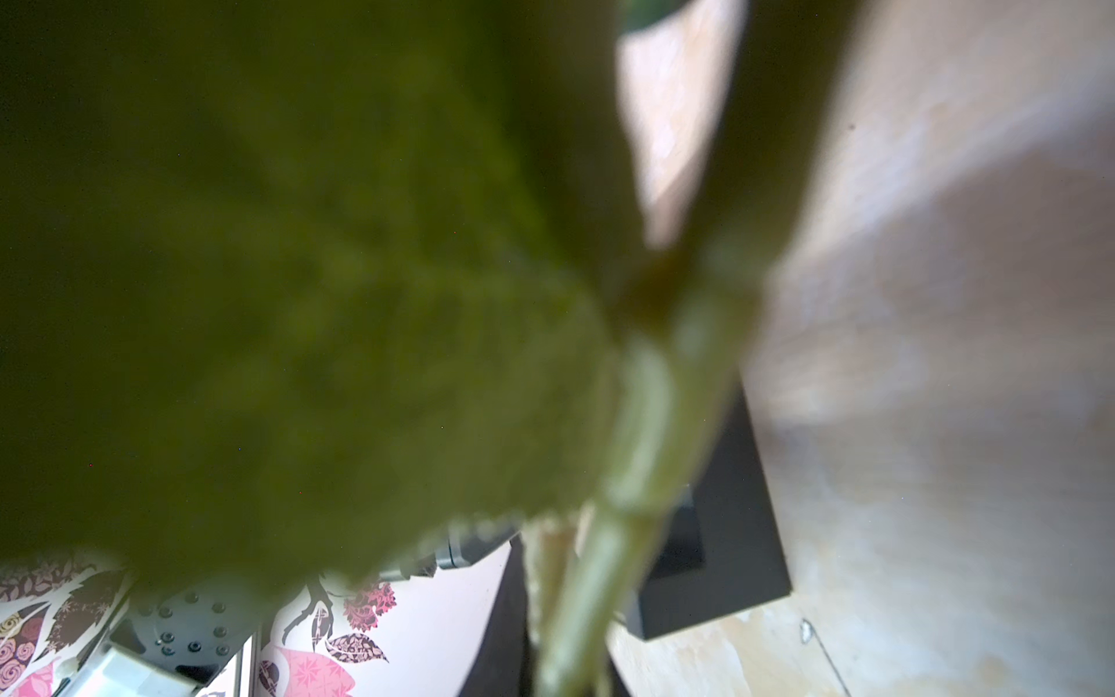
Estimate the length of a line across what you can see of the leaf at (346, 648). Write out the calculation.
True span ≈ 7.8 cm
Edge pixels: (327, 649), (379, 647)
Span in the image = √((379 − 327)² + (649 − 647)²) = 52 px
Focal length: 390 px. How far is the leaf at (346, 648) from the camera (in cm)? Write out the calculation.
Distance = focal length × true span / span in the image = 390 × 7.8 / 52 = 58.5 cm
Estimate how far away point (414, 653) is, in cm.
62.9
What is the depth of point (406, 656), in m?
0.626
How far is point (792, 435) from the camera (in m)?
0.127
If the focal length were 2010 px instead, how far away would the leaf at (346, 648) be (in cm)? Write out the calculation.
Distance = focal length × true span / span in the image = 2010 × 7.8 / 52 = 301.5 cm
